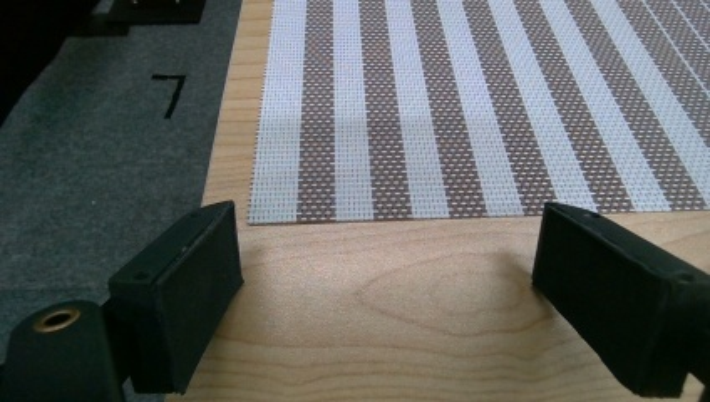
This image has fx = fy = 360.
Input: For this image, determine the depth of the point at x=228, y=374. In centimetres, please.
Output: About 9 cm.
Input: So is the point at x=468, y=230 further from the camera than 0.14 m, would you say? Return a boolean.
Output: False
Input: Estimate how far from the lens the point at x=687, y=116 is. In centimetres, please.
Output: About 13 cm.
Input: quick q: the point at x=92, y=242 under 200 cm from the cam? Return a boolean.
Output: True
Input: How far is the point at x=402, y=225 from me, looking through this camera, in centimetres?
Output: About 11 cm.
